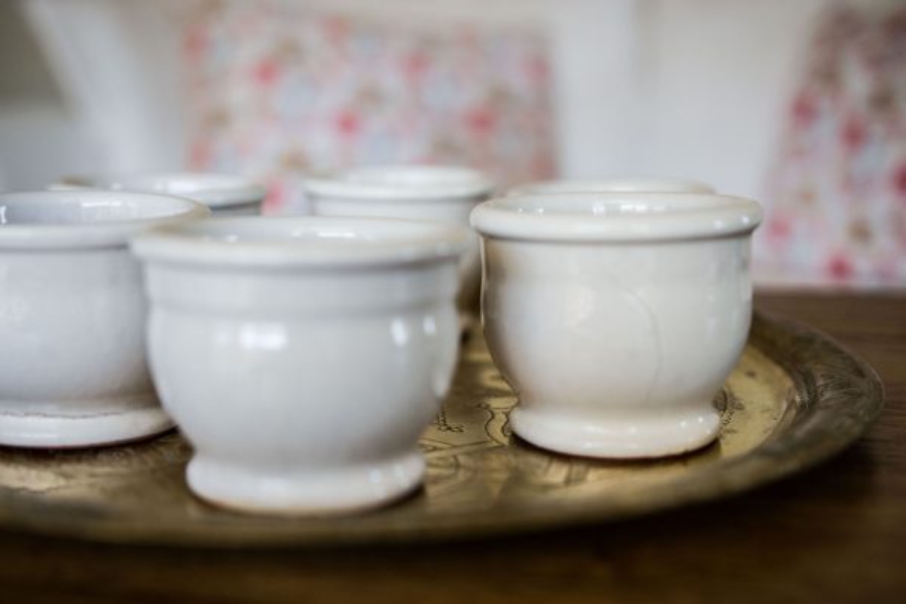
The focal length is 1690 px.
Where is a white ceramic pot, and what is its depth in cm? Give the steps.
Pixel: (304, 354)
Endpoints: (150, 342), (455, 363)
Size in pixels = sqrt((455 - 150)**2 + (363 - 342)**2) = 306 px
Real size ~ 8.2 cm
Distance from the camera = focal length * real size / size in pixels = 1690 * 8.2 / 306 = 45.3 cm
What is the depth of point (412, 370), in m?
0.460
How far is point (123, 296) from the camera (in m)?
0.509
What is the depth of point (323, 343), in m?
0.446
